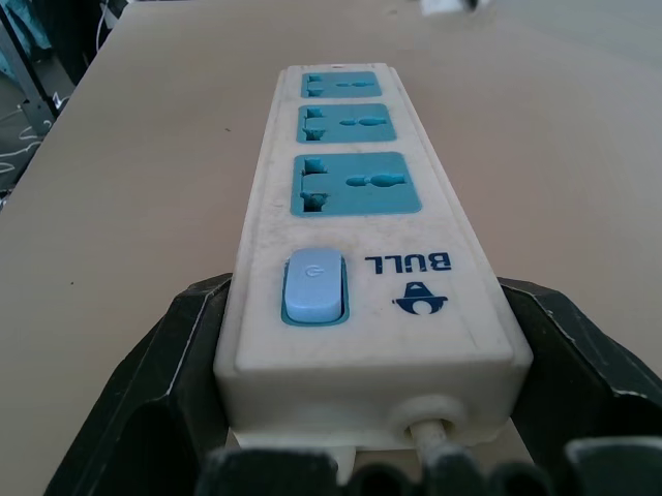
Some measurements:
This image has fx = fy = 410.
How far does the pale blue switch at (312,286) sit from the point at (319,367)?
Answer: I get 1.5 centimetres.
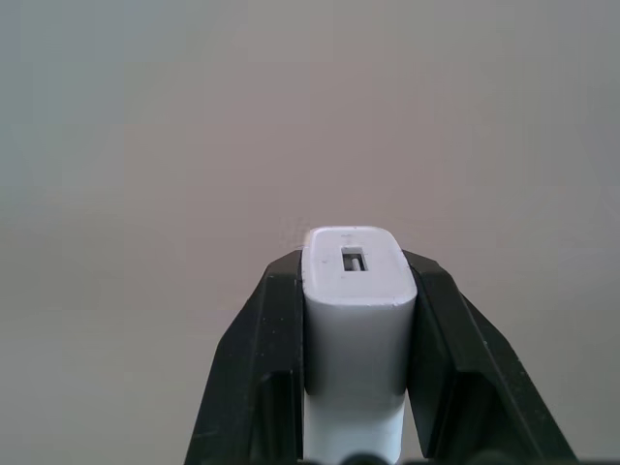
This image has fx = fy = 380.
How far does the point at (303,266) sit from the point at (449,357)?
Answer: I get 3.3 centimetres.
